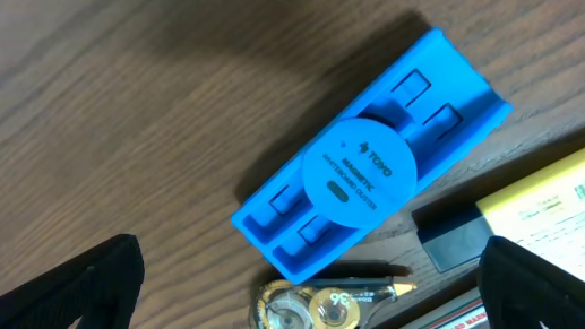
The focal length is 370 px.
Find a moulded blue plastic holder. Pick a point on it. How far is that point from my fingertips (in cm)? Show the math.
Where the fingertips would meet: pixel (303, 256), depth: about 9.5 cm
Moulded blue plastic holder: pixel (429, 110), depth: about 17.2 cm
Ahead = object depth - fingertip depth = 17.2 - 9.5 = 7.7 cm
Right of the fingertips: about 5.8 cm
Down from the fingertips: about -4.1 cm
Distance = sqrt(ahead^2 + right^2 + down^2) = sqrt(7.7^2 + 5.8^2 + (-4.1)^2) = 10.5 cm
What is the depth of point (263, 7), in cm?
19.9
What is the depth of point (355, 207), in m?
0.179
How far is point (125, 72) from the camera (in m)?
0.222
